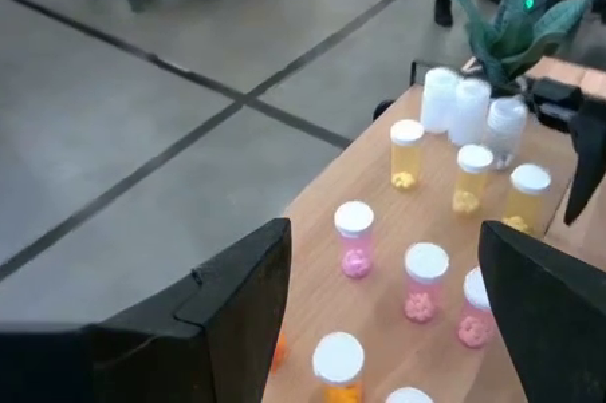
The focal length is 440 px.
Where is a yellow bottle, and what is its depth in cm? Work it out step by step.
Pixel: (475, 159)
Opposite edges: (469, 213), (476, 145)
Apparent size = √((476 - 469)² + (213 - 145)²) = 68 px
Actual size ≈ 5.8 cm
Distance from the camera = focal length · actual size / apparent size = 440 · 5.8 / 68 = 37.5 cm
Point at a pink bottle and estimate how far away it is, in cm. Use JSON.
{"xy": [353, 216], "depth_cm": 29.4}
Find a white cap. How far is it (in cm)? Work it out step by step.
Pixel: (338, 355)
Opposite edges: (313, 358), (364, 358)
Apparent size = 364 - 313 = 51 px
Actual size ≈ 2.7 cm
Distance from the camera = focal length · actual size / apparent size = 440 · 2.7 / 51 = 23.3 cm
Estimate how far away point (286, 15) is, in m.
2.985
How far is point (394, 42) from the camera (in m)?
2.668
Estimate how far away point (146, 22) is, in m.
2.974
